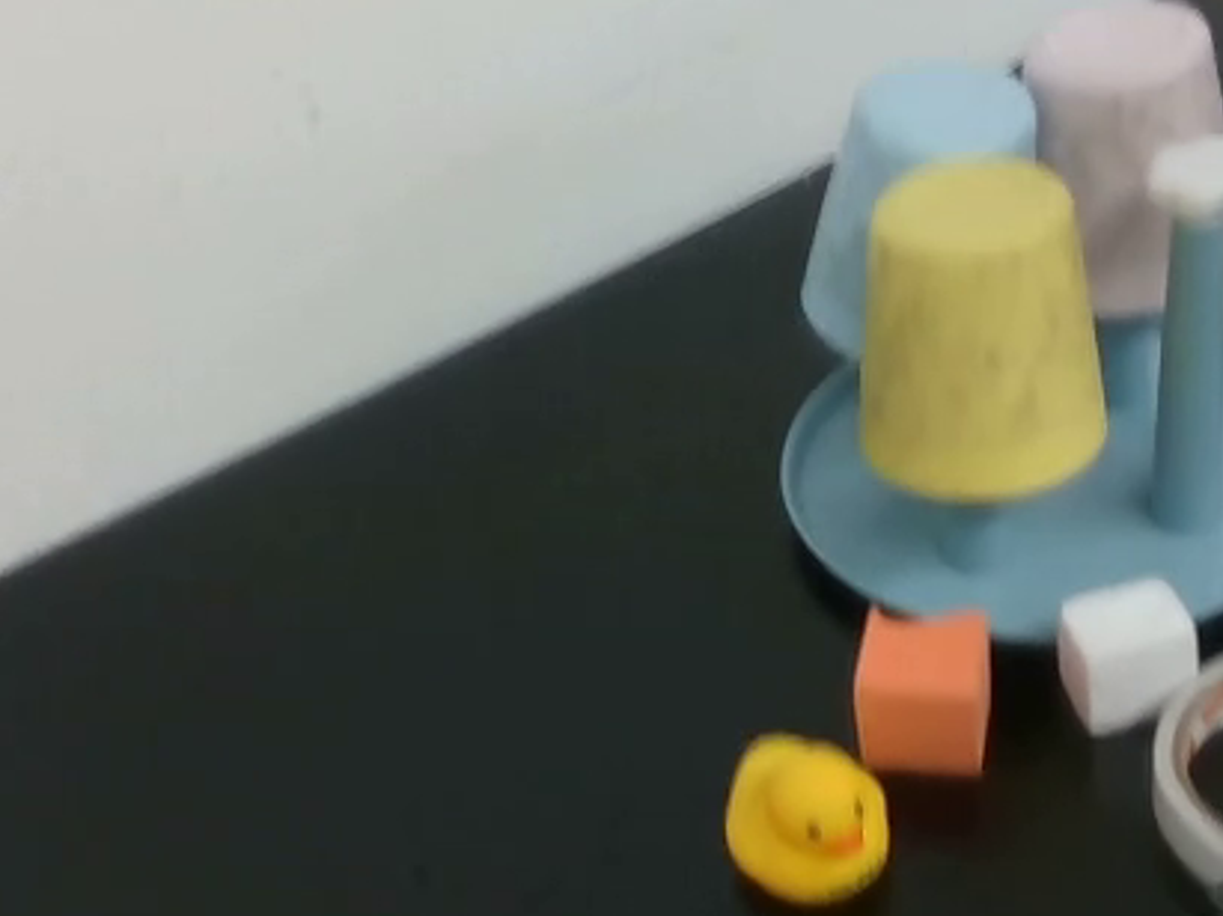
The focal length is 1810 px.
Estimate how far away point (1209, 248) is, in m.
0.57
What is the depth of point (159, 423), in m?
0.73
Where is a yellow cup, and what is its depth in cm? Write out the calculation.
Location: (980, 376)
Edge pixels: (983, 162), (983, 501)
Apparent span = 501 - 162 = 339 px
Actual span ~ 10.3 cm
Depth = focal length * actual span / apparent span = 1810 * 10.3 / 339 = 55.0 cm
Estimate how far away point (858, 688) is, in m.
0.54
